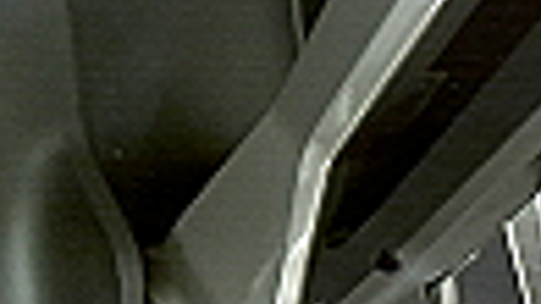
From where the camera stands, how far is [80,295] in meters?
0.217

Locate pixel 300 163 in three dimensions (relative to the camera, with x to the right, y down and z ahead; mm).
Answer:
(11, 4, 178)

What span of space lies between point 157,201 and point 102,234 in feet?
0.264

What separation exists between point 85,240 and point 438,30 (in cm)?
16.5

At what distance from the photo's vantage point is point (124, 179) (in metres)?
0.276

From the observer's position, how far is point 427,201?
0.152m

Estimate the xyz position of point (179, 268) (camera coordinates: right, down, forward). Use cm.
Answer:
(-3.9, 5.0, 21.0)

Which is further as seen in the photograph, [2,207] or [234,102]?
[234,102]

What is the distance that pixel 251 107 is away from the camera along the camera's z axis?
0.341 metres

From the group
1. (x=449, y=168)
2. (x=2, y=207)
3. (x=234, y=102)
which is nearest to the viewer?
(x=449, y=168)

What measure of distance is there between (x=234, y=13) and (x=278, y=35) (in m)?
0.041

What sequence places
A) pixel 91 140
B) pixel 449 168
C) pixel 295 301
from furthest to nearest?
pixel 91 140, pixel 295 301, pixel 449 168

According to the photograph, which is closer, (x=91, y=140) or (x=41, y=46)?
(x=41, y=46)

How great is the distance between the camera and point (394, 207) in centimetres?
16.0

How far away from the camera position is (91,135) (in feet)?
0.861

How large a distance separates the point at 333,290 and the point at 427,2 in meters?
0.100

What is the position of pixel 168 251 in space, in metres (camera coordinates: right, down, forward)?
(-0.045, 0.044, 0.214)

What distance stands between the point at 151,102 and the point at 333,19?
0.512 ft

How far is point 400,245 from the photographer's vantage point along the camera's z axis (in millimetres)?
160

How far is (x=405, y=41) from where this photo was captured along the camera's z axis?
150mm

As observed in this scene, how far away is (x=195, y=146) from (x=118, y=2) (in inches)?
3.74

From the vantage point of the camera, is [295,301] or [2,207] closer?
[295,301]

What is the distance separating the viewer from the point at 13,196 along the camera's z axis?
214 mm
